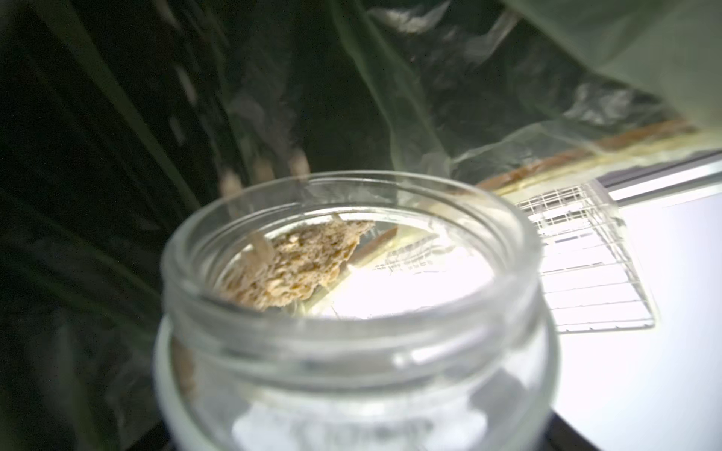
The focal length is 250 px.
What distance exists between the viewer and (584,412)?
1.223 ft

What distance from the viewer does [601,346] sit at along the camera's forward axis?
1.072 feet

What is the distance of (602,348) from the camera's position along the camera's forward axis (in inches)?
12.86

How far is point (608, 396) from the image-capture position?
347mm

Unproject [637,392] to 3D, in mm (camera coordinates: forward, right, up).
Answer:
(330, 366, -208)

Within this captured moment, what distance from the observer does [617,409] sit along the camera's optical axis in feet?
1.15

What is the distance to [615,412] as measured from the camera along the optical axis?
352 mm

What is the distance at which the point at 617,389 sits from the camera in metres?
0.34

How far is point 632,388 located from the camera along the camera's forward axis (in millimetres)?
331

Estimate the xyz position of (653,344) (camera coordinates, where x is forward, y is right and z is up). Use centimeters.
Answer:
(30.1, 35.3, -13.6)

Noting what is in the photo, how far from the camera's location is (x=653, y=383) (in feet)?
1.04

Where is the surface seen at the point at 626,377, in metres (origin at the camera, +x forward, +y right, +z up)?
(0.328, 0.350, -0.190)
